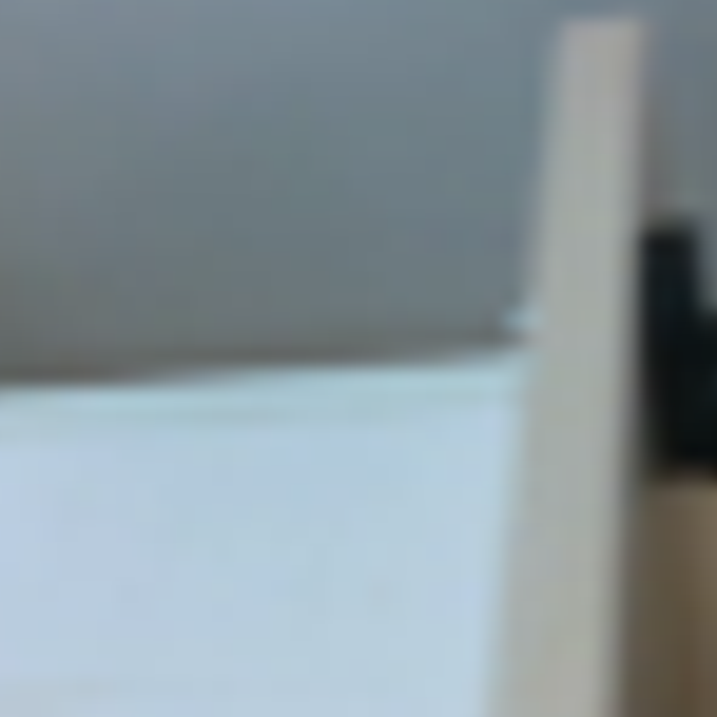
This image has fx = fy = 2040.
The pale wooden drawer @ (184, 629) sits 374 mm from the camera.
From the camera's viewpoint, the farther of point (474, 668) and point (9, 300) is point (9, 300).
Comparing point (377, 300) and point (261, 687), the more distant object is point (377, 300).
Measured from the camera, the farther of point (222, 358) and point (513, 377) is point (222, 358).
